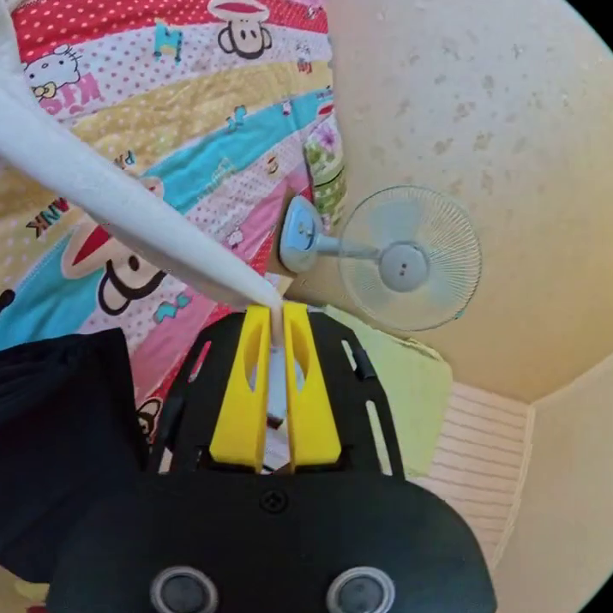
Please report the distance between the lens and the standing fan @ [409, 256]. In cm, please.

Around 56.1 cm

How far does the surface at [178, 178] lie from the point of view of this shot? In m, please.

Around 0.278 m

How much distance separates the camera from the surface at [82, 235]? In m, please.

Around 0.171 m

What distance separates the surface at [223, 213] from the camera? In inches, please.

Around 15.3 in

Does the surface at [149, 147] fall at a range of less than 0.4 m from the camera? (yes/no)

Yes

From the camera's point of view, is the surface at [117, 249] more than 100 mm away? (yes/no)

Yes

